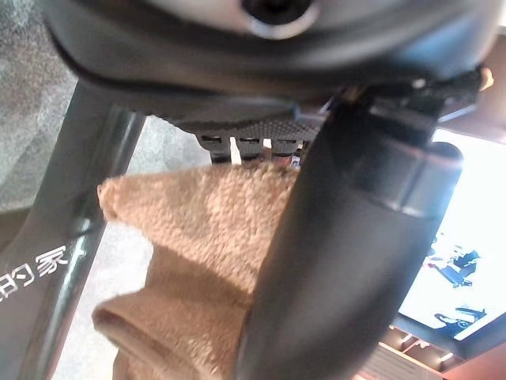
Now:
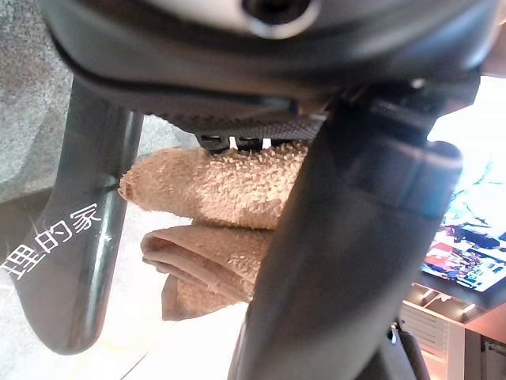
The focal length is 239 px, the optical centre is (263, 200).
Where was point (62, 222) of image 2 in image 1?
[25, 266]
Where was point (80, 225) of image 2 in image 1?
[44, 268]
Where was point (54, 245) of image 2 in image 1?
[14, 289]
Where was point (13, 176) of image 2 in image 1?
out of view
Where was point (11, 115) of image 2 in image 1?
out of view
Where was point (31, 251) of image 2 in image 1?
out of view
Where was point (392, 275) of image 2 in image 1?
on the gripper
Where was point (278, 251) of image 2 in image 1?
on the gripper
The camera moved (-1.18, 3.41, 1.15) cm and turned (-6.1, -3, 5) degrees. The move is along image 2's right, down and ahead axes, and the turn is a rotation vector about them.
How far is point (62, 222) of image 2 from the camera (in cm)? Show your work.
Match in image 1: (25, 266)
Lens distortion: small
With the camera's turn undone = (25, 266) rotated by (6.1, 3, -5) degrees = (59, 255)
Shift in y = 255 − 222 = 33 px
Pixels from centre = 255 − 200 = 55 px
Depth = (focal length × move down − pixels from centre × move ahead) / shift = (239 × 3.41 − 55 × 1.15) / 33 = (814.99 − 63.25) / 33 = 751.74 / 33 = 22.8 cm
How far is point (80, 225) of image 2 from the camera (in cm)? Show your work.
Match in image 1: (44, 268)
Lens distortion: small
With the camera's turn undone = (44, 268) rotated by (6.1, 3, -5) degrees = (77, 256)
Shift in y = 256 − 225 = 31 px
Pixels from centre = 256 − 200 = 56 px
Depth = (focal length × move down − pixels from centre × move ahead) / shift = (239 × 3.41 − 56 × 1.15) / 31 = (814.99 − 64.4) / 31 = 750.59 / 31 = 24.2 cm
